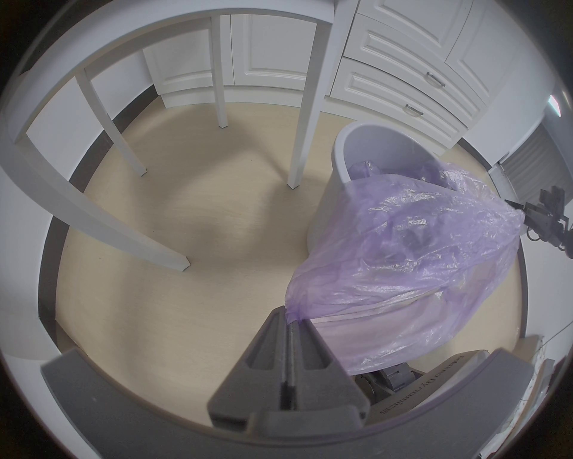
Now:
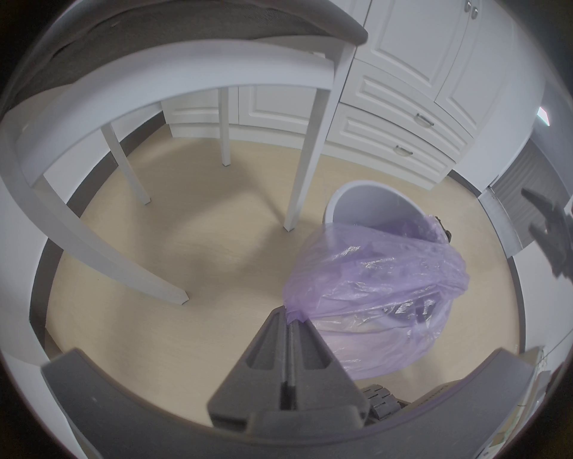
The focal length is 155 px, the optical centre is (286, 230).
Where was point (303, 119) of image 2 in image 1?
[301, 74]
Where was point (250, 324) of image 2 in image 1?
[255, 286]
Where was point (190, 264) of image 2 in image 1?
[190, 229]
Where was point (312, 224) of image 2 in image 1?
[318, 182]
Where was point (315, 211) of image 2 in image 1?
[321, 169]
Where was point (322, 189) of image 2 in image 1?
[327, 147]
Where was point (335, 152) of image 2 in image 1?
[340, 110]
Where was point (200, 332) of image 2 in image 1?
[204, 298]
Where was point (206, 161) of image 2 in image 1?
[201, 126]
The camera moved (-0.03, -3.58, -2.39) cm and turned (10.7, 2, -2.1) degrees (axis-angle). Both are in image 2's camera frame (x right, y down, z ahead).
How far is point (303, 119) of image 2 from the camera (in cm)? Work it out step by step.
Match in image 1: (301, 74)
Lens distortion: too large to triangulate
Estimated depth ≈ 56.9 cm
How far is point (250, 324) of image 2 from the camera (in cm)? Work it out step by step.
Match in image 1: (255, 286)
Lens distortion: too large to triangulate
Estimated depth ≈ 30.0 cm
